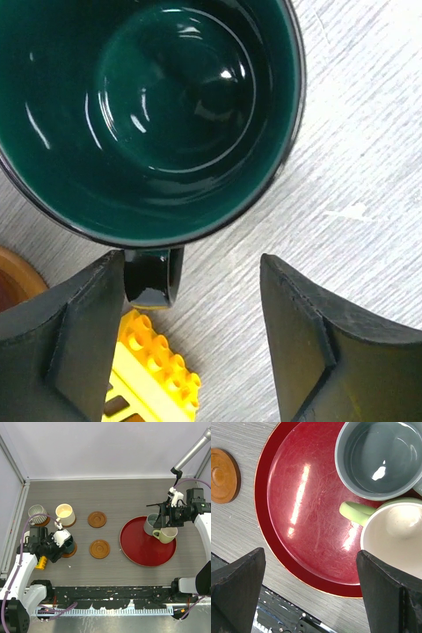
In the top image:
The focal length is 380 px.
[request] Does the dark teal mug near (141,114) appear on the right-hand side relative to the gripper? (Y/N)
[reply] N
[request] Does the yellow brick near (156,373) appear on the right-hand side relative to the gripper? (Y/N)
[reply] N
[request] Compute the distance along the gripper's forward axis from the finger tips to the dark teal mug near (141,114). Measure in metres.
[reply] 0.059 m
